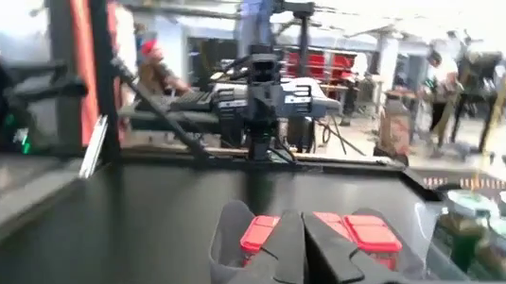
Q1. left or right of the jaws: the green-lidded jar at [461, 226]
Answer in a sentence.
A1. The side of the gripper that the green-lidded jar at [461, 226] is on is the right.

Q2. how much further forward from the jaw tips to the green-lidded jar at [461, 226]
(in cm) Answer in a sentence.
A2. Depth-wise, along the approach, the green-lidded jar at [461, 226] lies in front of the fingers by 21.5 cm.

